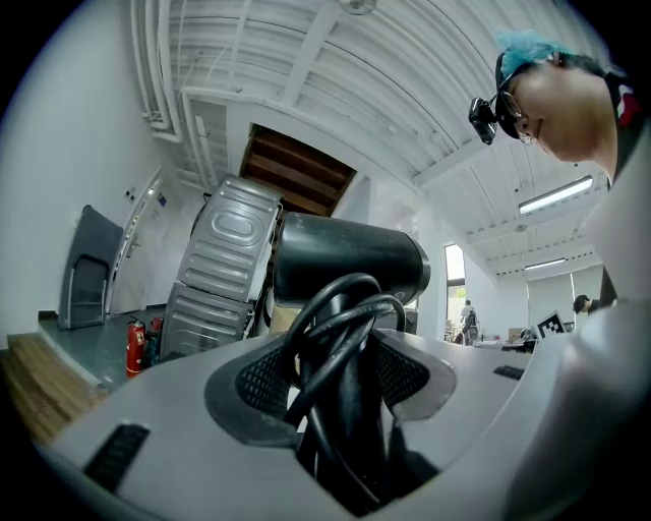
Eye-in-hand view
The distance between the lens and the surface at (465, 214) is 202 cm.
The camera sees the surface at (453, 177) at a depth of 153 cm.
Looking through the camera, the surface at (349, 199) is about 203 cm away.
